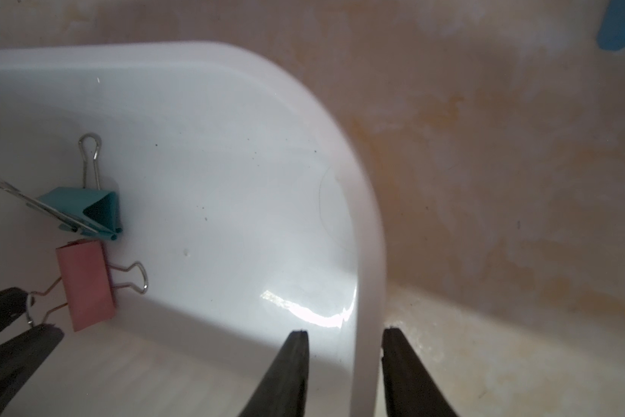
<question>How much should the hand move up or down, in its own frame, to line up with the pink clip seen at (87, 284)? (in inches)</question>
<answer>Down 1.3 inches</answer>
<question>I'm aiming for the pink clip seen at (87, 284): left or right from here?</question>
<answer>Left</answer>
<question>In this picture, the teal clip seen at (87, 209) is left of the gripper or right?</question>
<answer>Left</answer>
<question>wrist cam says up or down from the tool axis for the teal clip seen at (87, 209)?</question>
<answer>Up</answer>
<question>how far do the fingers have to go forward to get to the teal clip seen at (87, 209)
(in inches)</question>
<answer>Around 3.1 inches</answer>
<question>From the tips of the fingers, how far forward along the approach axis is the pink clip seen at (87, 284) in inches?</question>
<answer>Around 2.6 inches</answer>
